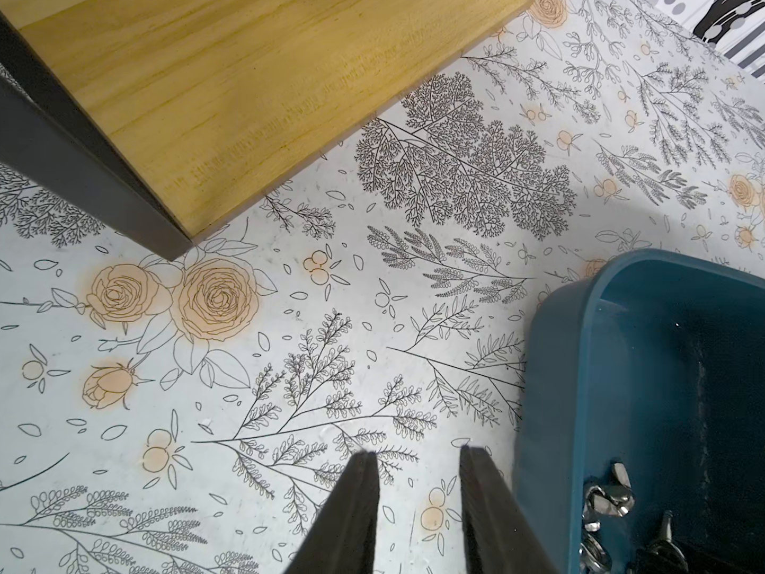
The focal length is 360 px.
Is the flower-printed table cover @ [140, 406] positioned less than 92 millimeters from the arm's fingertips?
no

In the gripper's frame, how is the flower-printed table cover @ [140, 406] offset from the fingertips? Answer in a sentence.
In the tool frame, the offset from the fingertips to the flower-printed table cover @ [140, 406] is 124 millimeters to the left, 42 millimeters down and 55 millimeters forward.

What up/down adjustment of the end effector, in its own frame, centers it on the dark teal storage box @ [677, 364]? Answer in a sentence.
The TCP, moving up or down in the end effector's frame to center on the dark teal storage box @ [677, 364], needs to go 83 millimeters down.

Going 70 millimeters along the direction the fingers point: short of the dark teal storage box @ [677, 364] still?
yes

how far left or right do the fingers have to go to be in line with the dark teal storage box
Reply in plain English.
185 millimeters to the right to line up with the dark teal storage box.

